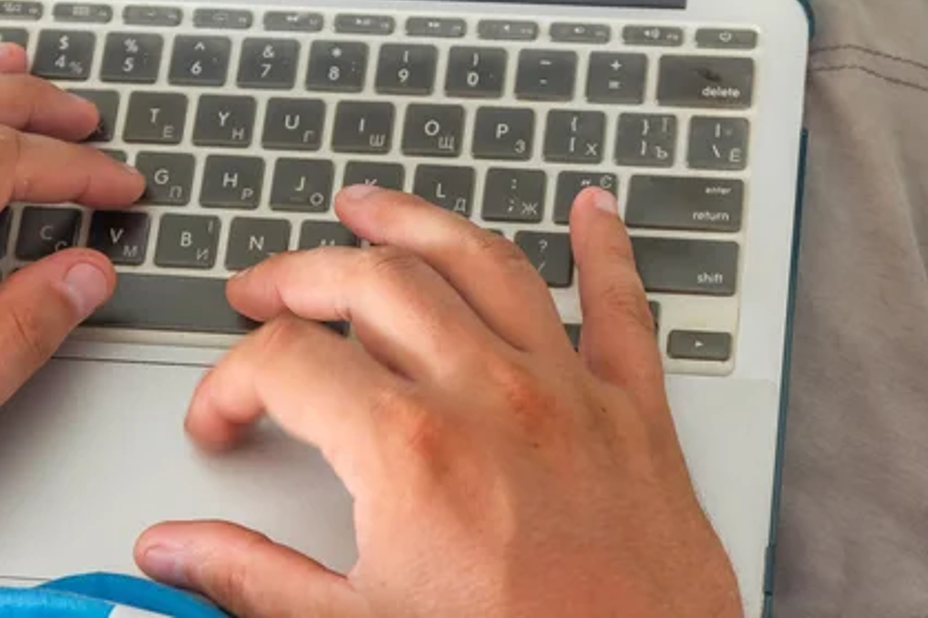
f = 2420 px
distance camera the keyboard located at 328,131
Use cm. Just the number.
65.9
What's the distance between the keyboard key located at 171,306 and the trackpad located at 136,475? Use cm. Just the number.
4.6
